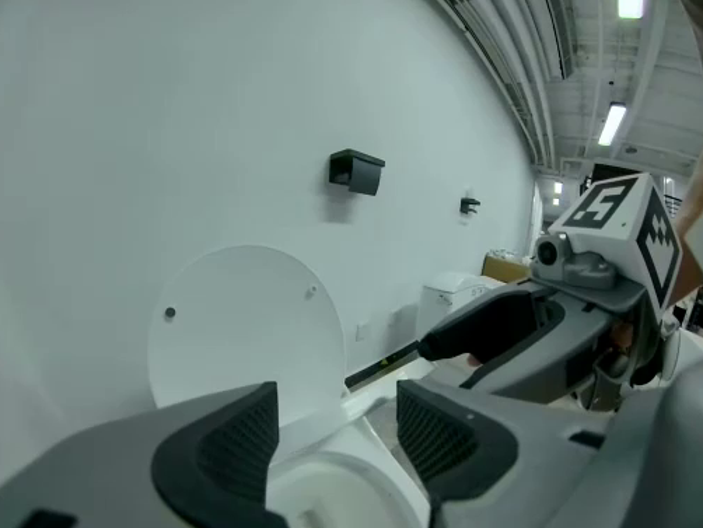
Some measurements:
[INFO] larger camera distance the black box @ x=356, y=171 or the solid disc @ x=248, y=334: black box
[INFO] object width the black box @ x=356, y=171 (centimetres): 18.6
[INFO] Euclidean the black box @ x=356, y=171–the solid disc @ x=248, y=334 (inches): 22.8
